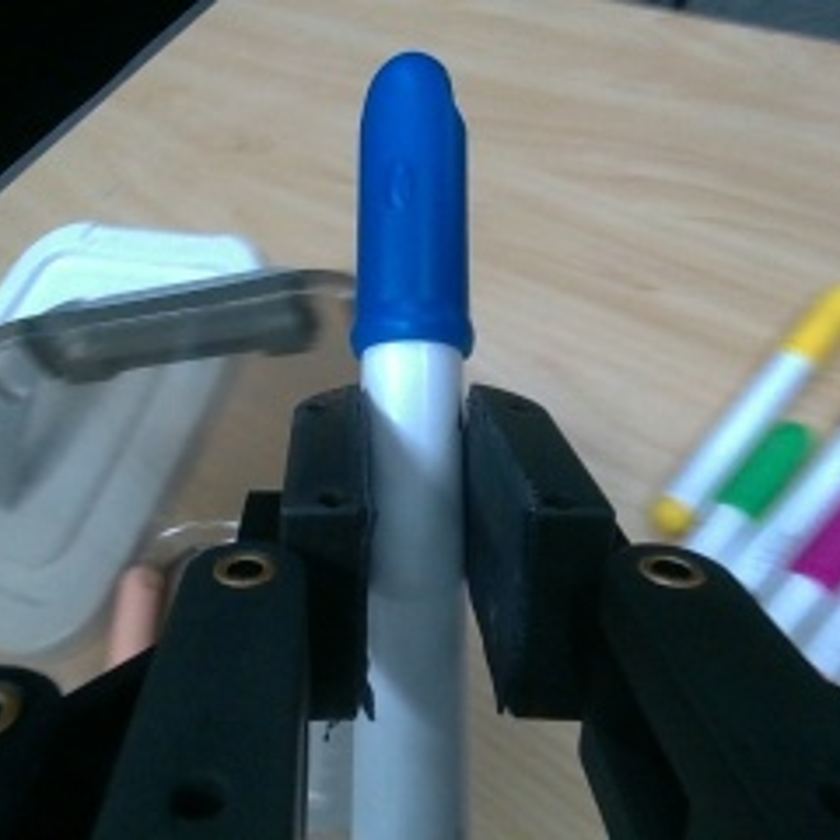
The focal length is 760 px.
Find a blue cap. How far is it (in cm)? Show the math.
Position in the image: (411, 211)
Opposite edges: (358, 204), (467, 204)
Apparent size = 467 - 358 = 109 px
Real size ≈ 1.7 cm
Depth = focal length * real size / apparent size = 760 * 1.7 / 109 = 11.9 cm
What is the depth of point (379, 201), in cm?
11.8
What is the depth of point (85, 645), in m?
0.327
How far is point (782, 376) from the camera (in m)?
0.297
